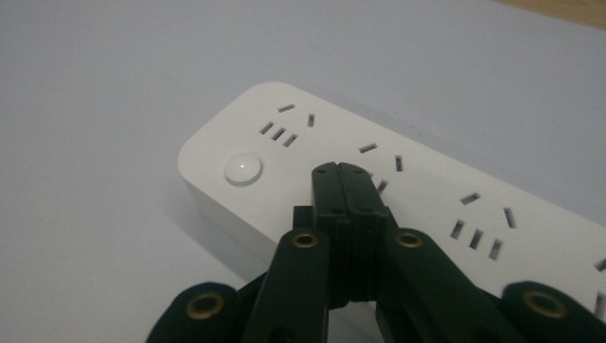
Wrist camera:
1. Would you mind estimating how wide the round button is? Answer in centimetres.
1.5
2. Give me the depth of the round button. Answer in centimetres.
12.2
